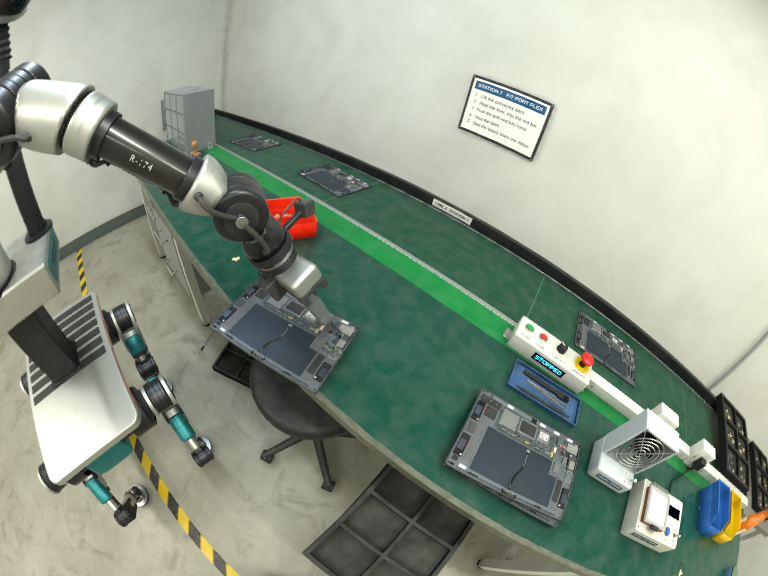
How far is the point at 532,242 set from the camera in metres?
1.056

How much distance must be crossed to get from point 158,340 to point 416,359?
1.379 metres

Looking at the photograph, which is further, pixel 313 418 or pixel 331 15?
pixel 331 15

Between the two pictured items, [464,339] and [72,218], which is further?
[72,218]

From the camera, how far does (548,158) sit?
860 mm

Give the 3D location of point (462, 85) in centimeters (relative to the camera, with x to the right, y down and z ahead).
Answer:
(29.9, -77.1, 90.6)

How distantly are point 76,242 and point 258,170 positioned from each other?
77.54 inches

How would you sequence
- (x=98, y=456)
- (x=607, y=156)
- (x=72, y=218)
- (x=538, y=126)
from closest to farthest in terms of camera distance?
(x=98, y=456), (x=607, y=156), (x=538, y=126), (x=72, y=218)

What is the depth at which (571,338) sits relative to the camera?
680 millimetres

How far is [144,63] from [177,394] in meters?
2.211

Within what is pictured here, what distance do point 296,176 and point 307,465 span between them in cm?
112.1

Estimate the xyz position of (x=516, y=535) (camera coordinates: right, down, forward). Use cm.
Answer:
(21.5, 40.2, 32.2)

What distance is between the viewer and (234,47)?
1.500m

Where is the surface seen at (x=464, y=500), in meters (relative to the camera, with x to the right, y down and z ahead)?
(0.127, 0.335, 0.367)

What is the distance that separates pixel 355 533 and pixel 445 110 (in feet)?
4.545

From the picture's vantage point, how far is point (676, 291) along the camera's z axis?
712 millimetres

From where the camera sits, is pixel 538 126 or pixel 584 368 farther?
pixel 538 126

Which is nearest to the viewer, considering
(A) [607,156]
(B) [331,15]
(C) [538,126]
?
(A) [607,156]

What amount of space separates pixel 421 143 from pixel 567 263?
2.561ft

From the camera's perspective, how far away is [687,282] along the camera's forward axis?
668 millimetres

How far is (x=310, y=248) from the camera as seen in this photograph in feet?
2.398

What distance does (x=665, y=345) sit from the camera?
806mm

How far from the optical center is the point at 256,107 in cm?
167.6
